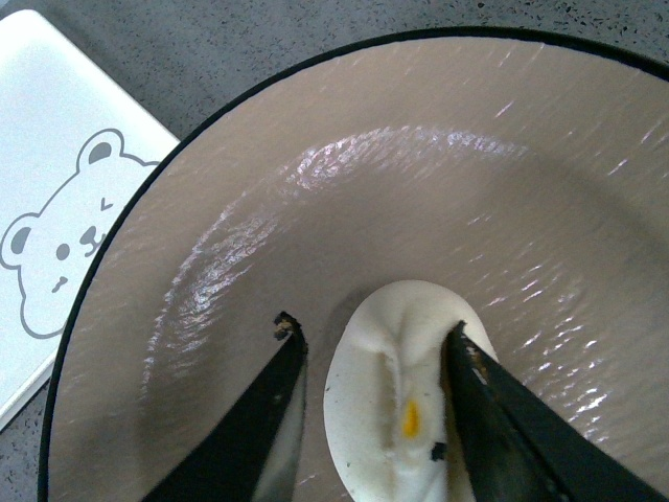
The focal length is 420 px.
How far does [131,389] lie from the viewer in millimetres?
142

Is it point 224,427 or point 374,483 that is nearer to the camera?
point 224,427

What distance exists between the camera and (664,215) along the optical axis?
10.5 centimetres

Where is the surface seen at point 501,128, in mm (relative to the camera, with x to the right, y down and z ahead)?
(52, -40, 128)

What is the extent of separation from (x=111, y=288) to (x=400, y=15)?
0.184 metres

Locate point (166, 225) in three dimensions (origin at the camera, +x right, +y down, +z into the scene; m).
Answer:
(-0.062, -0.012, 0.155)

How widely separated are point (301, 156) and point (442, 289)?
7.5 cm

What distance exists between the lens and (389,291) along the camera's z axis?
0.110 meters

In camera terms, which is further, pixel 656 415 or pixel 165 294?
pixel 165 294

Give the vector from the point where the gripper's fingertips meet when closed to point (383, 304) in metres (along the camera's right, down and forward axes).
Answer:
(0.004, -0.009, 0.005)

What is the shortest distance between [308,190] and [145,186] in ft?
0.201

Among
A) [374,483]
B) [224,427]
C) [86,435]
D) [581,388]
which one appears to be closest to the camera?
[224,427]

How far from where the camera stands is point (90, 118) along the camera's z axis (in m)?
0.271

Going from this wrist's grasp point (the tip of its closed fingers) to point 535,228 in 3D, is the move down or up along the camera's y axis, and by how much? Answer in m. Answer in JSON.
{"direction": "up", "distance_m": 0.030}

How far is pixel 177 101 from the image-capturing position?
0.241 m

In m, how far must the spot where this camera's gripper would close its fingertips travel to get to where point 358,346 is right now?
0.003

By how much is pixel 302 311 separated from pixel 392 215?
4.6 cm

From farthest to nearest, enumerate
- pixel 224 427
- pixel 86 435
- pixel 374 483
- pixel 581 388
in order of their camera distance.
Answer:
1. pixel 86 435
2. pixel 581 388
3. pixel 374 483
4. pixel 224 427

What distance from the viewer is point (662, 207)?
0.345 ft

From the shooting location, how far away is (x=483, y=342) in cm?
9.9

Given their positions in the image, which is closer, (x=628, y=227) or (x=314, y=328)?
(x=628, y=227)

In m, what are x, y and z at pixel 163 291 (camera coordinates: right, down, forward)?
(-0.063, 0.013, 0.153)

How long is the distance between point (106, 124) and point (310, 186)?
18.5 cm

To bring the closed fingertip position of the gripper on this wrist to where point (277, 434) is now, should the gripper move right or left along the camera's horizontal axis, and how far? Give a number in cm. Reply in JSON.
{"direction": "left", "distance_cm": 1.9}

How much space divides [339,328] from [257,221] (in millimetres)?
51

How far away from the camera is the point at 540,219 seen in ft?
0.409

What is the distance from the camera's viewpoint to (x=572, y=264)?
0.389ft
